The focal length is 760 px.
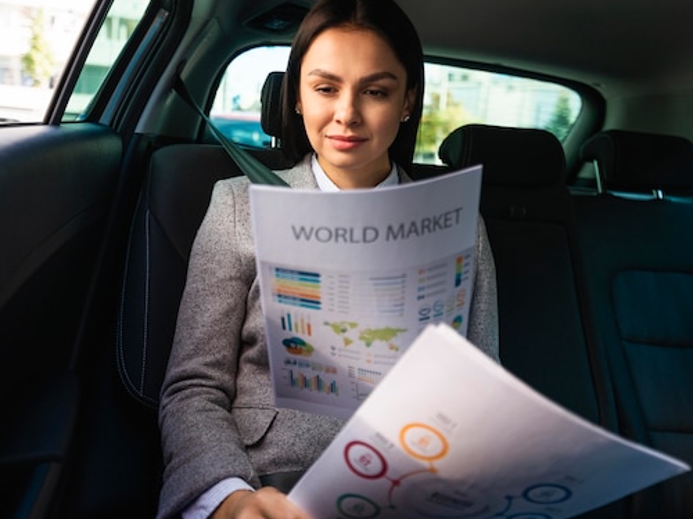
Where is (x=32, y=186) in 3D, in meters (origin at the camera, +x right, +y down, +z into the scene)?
(-0.42, -0.10, 1.00)

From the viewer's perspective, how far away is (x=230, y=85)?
2.42m

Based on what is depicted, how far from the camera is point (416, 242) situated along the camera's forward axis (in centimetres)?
84

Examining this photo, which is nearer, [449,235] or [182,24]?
[449,235]

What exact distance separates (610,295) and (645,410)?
0.31 m

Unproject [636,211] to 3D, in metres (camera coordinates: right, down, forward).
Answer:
(0.79, -0.13, 2.08)

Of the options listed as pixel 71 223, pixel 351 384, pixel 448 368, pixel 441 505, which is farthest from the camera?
pixel 71 223

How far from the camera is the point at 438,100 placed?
2689 millimetres

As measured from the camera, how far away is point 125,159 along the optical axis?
5.56ft

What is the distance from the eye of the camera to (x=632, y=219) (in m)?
2.07

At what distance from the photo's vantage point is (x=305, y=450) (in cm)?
113

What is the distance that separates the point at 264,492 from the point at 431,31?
2.03 meters

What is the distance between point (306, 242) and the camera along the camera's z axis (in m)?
0.83

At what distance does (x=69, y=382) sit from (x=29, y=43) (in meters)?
0.58

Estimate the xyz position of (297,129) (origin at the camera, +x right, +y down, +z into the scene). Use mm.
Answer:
(-91, -241, 1399)

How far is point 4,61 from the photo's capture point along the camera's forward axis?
120 cm

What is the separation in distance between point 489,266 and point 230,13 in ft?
4.09

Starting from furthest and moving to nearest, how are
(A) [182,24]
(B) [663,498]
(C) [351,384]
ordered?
(A) [182,24]
(B) [663,498]
(C) [351,384]

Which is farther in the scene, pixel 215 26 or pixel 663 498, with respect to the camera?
pixel 215 26

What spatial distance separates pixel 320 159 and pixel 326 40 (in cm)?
21

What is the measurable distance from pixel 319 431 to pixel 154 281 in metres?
0.45

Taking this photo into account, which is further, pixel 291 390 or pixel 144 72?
pixel 144 72

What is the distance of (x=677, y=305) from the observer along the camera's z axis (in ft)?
6.50
